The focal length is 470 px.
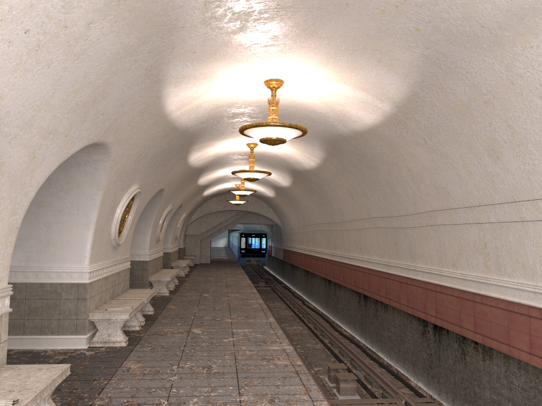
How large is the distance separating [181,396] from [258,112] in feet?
17.4

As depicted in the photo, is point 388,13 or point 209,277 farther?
point 209,277

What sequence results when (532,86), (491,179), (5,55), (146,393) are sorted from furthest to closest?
(491,179) → (146,393) → (532,86) → (5,55)

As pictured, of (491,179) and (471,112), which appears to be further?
(491,179)

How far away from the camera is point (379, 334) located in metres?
10.8

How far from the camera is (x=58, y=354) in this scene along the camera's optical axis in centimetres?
666

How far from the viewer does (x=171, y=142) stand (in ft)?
28.3

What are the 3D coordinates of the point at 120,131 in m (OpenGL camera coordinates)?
(-1.93, 0.91, -6.03)

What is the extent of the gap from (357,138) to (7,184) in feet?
19.5

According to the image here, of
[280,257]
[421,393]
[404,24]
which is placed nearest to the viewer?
[404,24]

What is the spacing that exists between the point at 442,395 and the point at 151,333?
501 cm

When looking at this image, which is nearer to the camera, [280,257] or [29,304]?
[29,304]

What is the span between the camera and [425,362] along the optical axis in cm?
842

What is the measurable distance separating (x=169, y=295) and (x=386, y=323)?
6107 mm

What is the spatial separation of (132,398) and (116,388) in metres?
0.39

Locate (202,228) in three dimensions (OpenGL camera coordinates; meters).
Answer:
(-3.85, -1.45, -26.59)

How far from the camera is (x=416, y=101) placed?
5.99 m

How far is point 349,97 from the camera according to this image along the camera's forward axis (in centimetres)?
696

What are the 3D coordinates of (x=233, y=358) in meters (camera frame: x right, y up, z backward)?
(-0.52, -2.19, -6.59)

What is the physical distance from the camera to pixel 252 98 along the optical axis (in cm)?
777

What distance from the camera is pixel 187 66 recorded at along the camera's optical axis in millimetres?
5573

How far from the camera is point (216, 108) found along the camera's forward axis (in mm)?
7906

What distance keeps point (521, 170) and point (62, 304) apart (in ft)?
21.2
